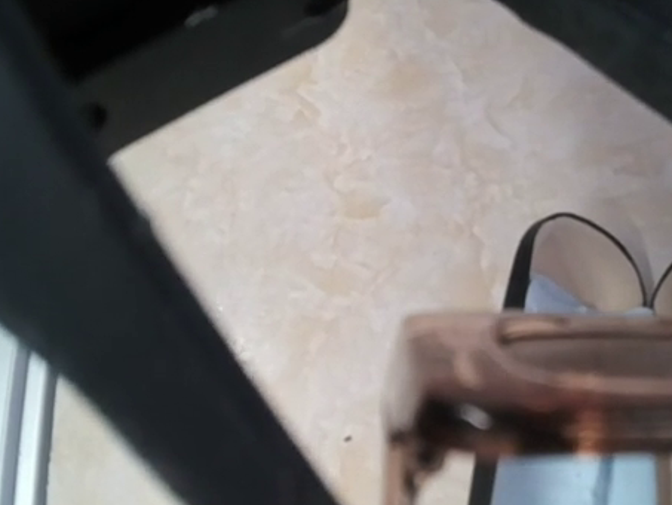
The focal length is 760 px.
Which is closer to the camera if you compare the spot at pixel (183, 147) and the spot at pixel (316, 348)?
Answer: The spot at pixel (316, 348) sits closer.
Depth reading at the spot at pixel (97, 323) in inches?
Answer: Approximately 1.8 in.
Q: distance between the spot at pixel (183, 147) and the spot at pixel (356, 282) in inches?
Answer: Just about 4.8 in.
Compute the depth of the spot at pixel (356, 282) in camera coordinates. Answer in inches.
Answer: About 12.1 in from the camera.
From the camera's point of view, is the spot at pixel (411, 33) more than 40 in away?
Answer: No.
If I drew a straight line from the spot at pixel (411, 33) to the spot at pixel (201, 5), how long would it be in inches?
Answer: It's about 11.5 in.
